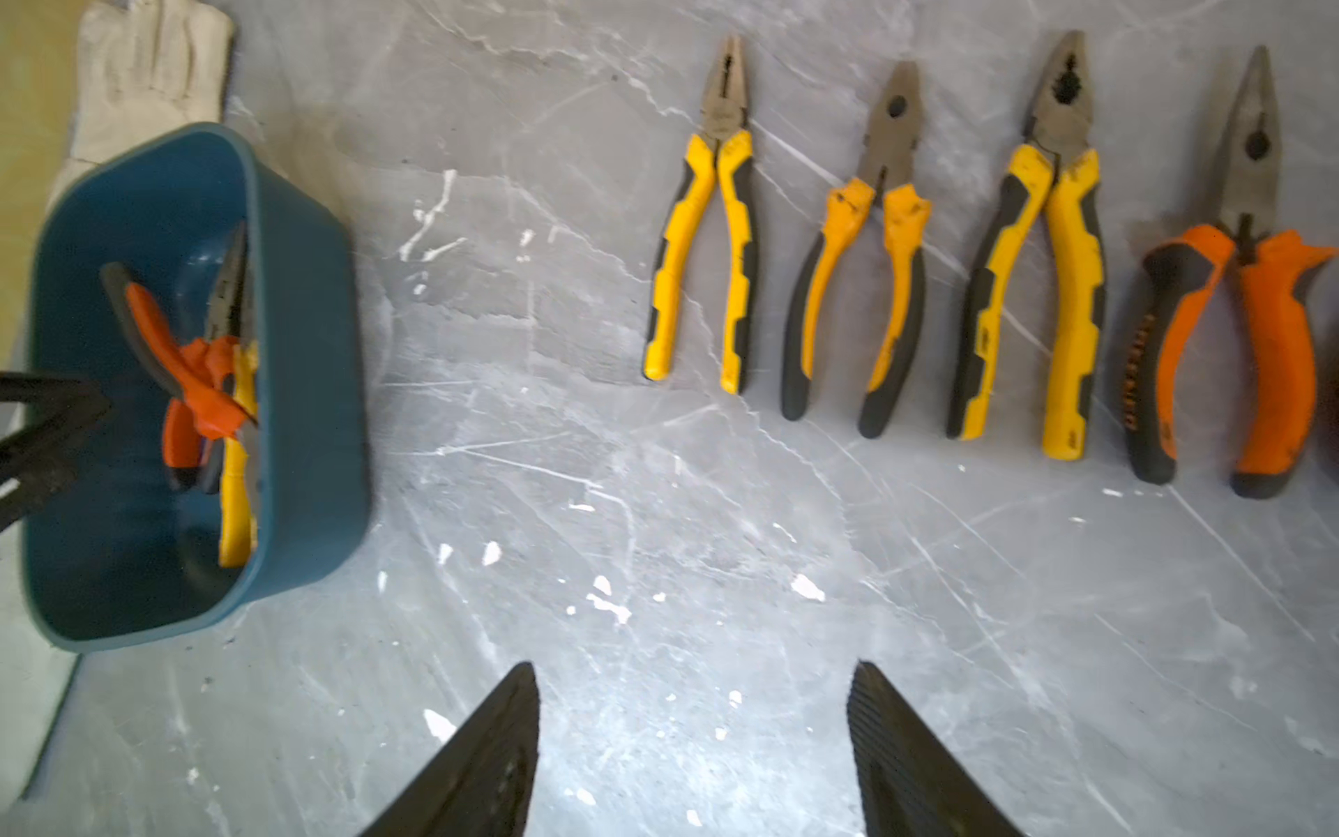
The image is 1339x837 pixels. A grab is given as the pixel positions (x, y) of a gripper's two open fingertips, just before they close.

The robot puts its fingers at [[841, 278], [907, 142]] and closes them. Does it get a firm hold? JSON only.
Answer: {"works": false, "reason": "too_narrow"}

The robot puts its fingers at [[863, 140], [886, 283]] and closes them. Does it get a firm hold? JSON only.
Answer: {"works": false, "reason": "too_narrow"}

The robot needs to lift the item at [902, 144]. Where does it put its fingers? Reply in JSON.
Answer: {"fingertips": [[790, 239], [951, 263]]}

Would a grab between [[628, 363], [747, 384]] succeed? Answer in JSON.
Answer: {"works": false, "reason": "off_balance"}

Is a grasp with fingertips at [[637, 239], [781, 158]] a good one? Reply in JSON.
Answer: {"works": true}

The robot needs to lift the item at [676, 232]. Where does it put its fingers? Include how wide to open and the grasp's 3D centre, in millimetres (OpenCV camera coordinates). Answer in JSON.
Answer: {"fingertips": [[653, 214], [782, 216]], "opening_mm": 68, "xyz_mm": [18, -100, 247]}

